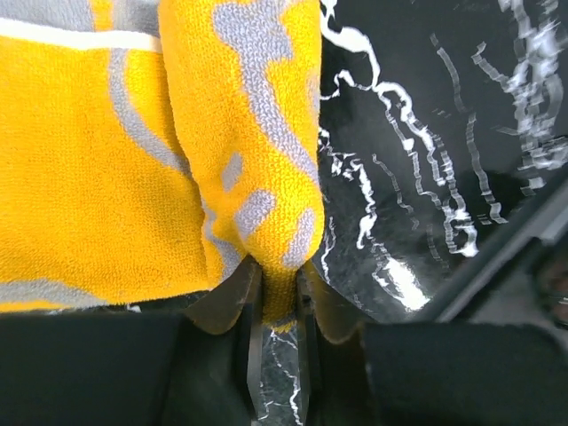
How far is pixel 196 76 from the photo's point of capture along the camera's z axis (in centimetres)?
12.3

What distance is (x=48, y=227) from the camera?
137 mm

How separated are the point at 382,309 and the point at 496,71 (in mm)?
181

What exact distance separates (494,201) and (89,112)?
264 millimetres

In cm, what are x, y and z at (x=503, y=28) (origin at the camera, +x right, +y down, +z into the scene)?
(14.9, -12.8, 23.4)

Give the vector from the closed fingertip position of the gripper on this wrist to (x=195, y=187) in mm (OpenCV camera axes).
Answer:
(-38, -32, 3)

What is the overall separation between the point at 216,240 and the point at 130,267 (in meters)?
0.041

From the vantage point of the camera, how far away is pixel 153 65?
0.466 ft

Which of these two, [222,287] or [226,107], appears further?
[226,107]

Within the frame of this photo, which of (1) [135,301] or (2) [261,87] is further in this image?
(1) [135,301]

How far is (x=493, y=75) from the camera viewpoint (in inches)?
9.32

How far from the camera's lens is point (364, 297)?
0.716 ft

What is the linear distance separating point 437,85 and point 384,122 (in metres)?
0.047

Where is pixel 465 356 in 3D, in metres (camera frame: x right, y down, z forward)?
(0.017, 0.013, 0.032)

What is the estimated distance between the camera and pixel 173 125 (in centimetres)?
14.8

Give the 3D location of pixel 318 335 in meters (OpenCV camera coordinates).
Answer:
(0.007, 0.026, 0.076)

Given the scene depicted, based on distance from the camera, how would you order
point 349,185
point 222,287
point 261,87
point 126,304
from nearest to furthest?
1. point 222,287
2. point 261,87
3. point 126,304
4. point 349,185

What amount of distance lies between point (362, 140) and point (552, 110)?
0.180 meters

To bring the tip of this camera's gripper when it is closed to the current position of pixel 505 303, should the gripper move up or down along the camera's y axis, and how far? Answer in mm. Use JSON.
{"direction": "down", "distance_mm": 50}

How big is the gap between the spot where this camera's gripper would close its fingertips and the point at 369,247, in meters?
0.085

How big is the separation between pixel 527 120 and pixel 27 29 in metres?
0.307

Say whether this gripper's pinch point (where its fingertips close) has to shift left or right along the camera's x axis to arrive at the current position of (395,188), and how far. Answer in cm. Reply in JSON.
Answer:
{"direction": "right", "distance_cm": 7.1}

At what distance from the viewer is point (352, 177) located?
0.202 meters

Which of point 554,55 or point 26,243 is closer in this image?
point 26,243

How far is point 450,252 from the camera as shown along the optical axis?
0.244m

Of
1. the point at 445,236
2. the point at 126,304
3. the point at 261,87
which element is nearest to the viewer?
the point at 261,87

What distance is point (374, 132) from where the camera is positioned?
8.02 inches
